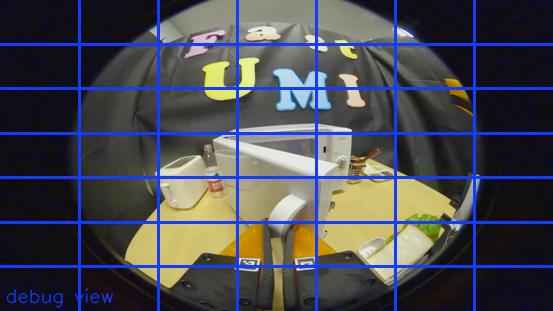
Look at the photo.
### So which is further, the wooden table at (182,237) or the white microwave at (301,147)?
white microwave

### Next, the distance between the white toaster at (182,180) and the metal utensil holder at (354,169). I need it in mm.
690

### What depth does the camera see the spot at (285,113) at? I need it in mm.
769

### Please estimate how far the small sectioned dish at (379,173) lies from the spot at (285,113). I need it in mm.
652

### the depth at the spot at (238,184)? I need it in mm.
259

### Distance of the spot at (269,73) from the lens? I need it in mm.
692

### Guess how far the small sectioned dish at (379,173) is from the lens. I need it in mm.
581

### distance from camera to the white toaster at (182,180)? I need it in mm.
400

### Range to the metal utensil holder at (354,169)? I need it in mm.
531

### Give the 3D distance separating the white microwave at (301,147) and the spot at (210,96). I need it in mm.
616

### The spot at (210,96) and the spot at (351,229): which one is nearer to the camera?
spot at (351,229)

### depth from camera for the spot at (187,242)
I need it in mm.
264

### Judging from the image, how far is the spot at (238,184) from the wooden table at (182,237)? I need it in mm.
303

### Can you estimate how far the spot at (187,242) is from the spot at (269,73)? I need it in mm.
984

